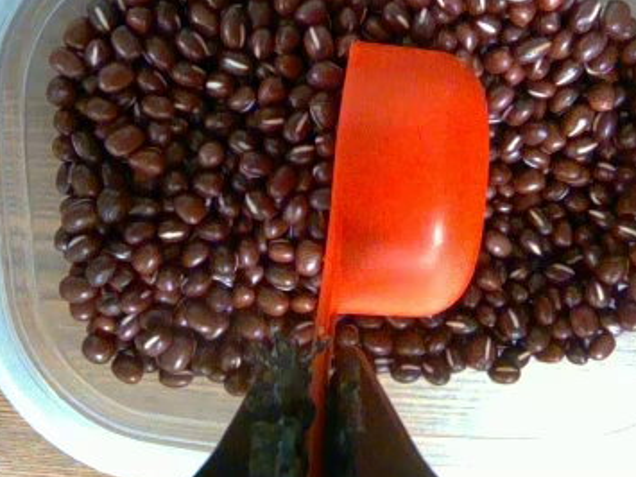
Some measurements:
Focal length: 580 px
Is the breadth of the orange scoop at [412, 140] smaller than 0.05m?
Yes

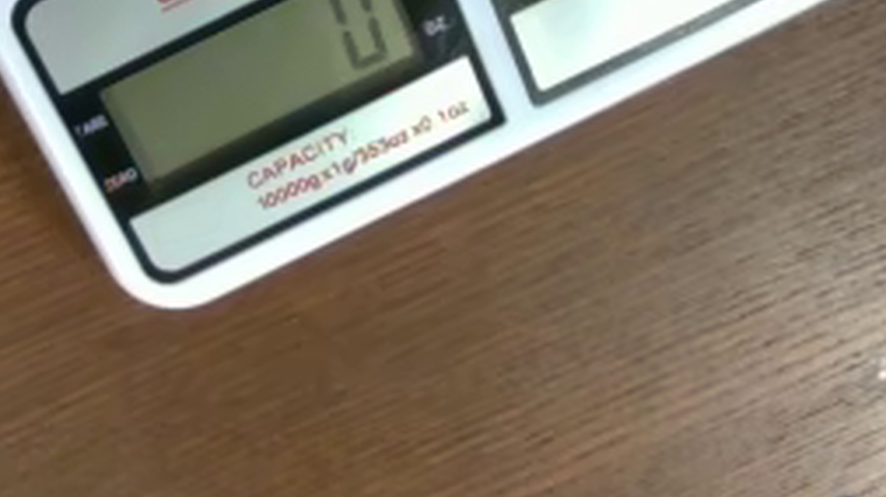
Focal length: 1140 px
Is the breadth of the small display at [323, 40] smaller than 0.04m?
Yes

